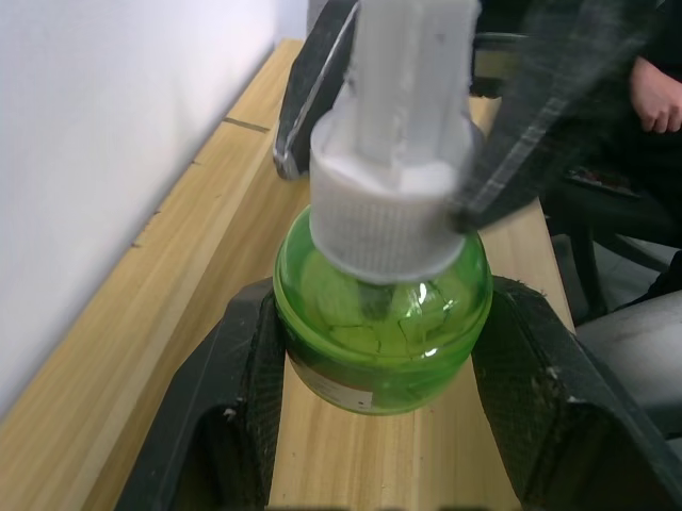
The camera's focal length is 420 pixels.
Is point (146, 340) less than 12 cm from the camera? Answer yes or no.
No.
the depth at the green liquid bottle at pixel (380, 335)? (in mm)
66 mm.
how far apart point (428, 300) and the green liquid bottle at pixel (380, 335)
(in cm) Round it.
1 cm.
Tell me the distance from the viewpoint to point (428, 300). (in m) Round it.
0.07 m.
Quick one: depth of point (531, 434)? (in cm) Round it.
6 cm.
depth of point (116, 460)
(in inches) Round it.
7 in.
